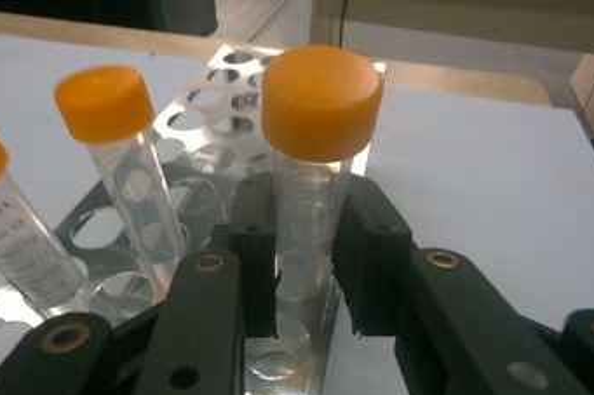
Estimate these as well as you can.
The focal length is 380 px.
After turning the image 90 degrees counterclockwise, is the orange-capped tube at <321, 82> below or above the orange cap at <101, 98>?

above

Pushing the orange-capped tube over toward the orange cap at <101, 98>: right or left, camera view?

left

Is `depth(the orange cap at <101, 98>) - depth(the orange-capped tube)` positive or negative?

positive

